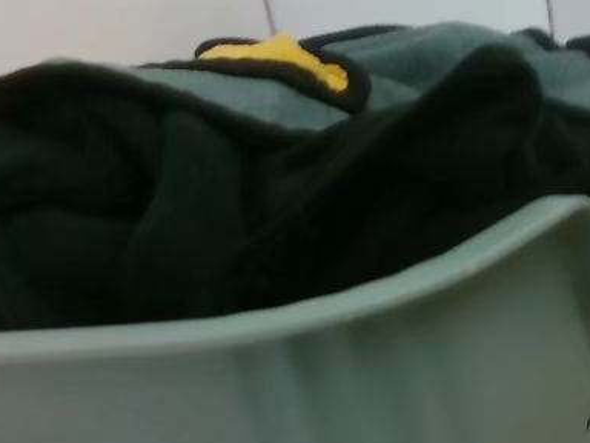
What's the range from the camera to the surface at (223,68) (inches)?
That's 13.1 inches.

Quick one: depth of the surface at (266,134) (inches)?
9.5 inches, roughly.

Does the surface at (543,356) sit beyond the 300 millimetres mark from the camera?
no

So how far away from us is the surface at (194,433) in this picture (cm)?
Approximately 16.1 centimetres.

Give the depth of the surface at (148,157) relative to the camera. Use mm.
Estimated at 224 millimetres.

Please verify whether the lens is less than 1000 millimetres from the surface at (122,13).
yes

